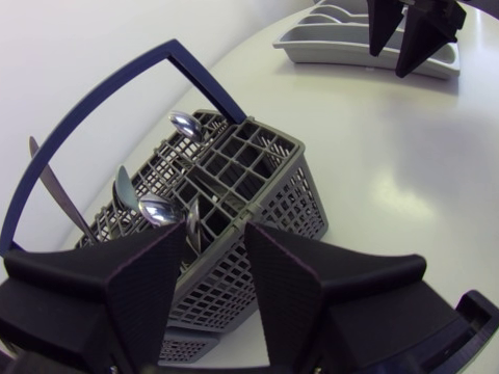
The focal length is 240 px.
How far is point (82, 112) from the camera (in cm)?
12.5
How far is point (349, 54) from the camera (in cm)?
31.2
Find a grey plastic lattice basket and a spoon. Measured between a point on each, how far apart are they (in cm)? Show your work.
Grey plastic lattice basket: pixel (242, 171), depth ≈ 15.8 cm
Spoon: pixel (189, 126), depth ≈ 19.8 cm
Gap in the image plane ≈ 5.6 cm
Depth gap = 19.8 − 15.8 = 4.0 cm
Total distance = √(gap in the image plane² + depth gap²) = √(5.6² + 4.0²) = 6.9 cm
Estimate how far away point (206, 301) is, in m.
0.149
